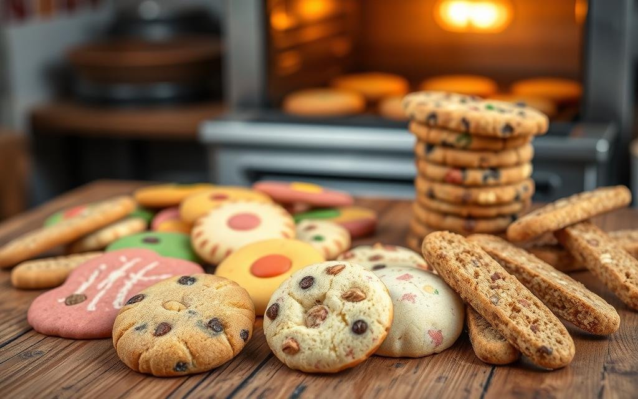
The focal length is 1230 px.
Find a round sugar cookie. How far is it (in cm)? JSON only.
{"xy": [183, 325], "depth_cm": 56.5}
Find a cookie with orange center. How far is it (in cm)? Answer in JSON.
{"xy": [267, 267], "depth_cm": 62.7}
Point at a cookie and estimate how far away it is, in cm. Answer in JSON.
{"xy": [101, 292], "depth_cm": 62.1}
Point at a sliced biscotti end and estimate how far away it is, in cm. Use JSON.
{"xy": [499, 298], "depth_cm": 57.1}
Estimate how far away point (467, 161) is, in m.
0.666
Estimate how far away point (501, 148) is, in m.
0.666
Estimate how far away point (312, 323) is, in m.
0.557
